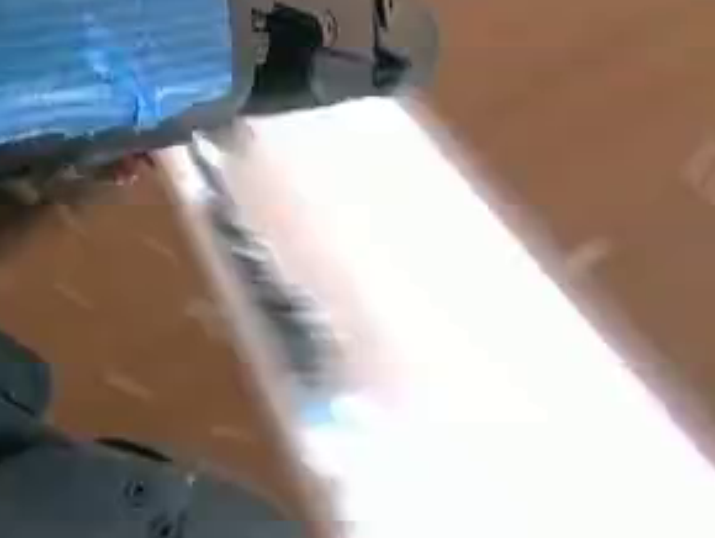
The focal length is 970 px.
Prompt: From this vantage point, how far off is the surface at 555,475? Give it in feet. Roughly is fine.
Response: 7 feet

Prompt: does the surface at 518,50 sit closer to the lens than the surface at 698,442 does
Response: No

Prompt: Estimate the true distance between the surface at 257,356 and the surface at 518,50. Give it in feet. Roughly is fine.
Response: 3 feet

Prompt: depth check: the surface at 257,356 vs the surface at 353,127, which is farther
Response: The surface at 353,127

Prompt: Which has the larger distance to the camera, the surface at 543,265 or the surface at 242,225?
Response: The surface at 242,225

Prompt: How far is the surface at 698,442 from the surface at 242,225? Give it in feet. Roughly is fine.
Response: 5 feet

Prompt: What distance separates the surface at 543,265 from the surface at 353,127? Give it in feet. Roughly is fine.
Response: 4 feet

